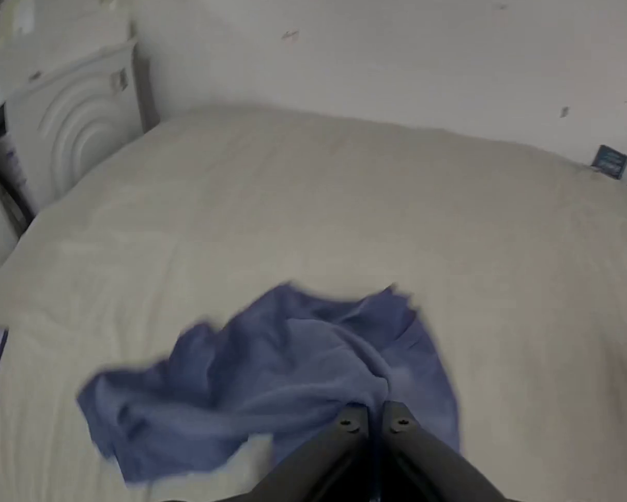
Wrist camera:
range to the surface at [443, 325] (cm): 32.2
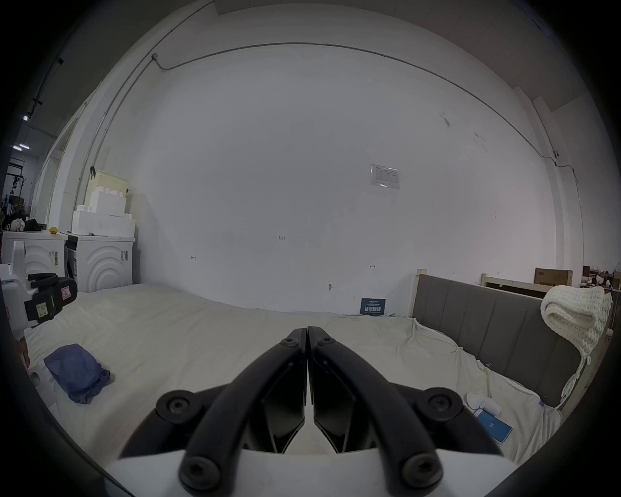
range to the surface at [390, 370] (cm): 51.4
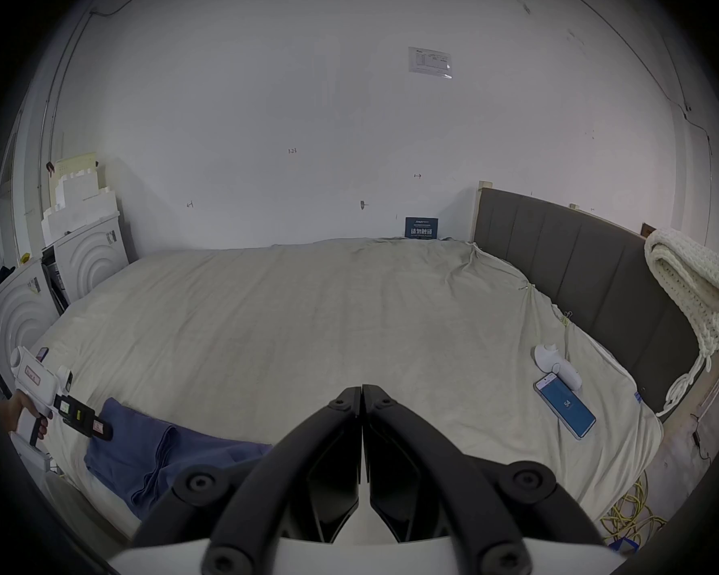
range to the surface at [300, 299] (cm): 61.9
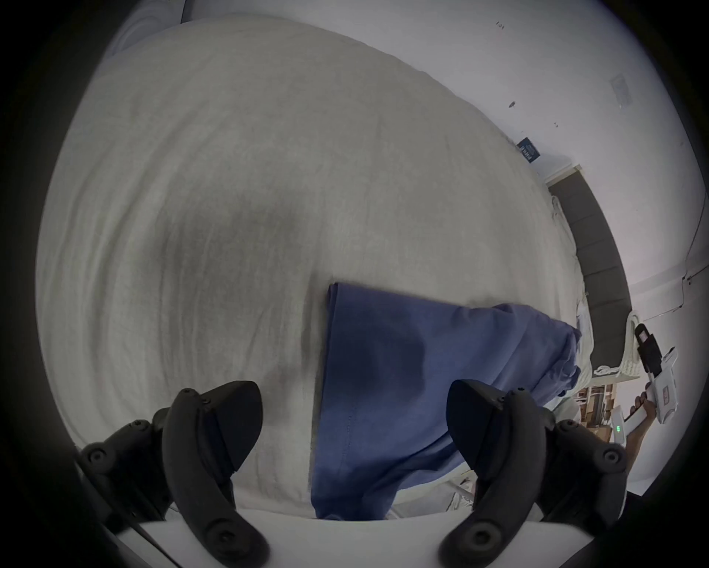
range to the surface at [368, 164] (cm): 17.6
